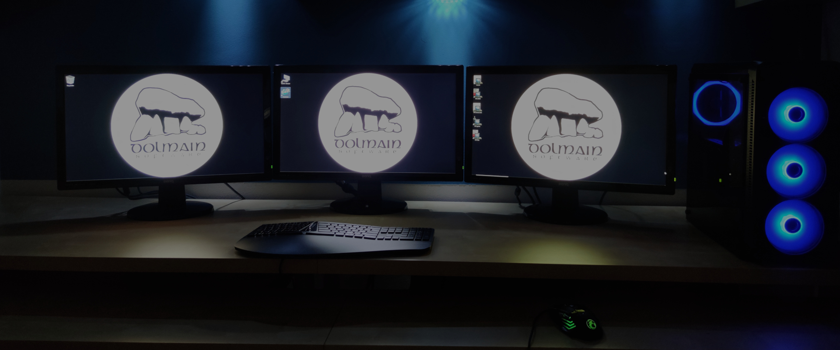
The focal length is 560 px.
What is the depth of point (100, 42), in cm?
170.3
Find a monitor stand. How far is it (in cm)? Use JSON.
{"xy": [169, 206], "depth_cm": 150.0}
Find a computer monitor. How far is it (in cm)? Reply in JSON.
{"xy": [163, 130], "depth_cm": 144.9}
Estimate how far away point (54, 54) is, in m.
1.715
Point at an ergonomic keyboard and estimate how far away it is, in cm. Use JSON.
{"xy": [334, 240], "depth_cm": 119.6}
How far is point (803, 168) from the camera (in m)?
1.088
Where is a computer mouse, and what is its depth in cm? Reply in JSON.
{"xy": [577, 321], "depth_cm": 108.1}
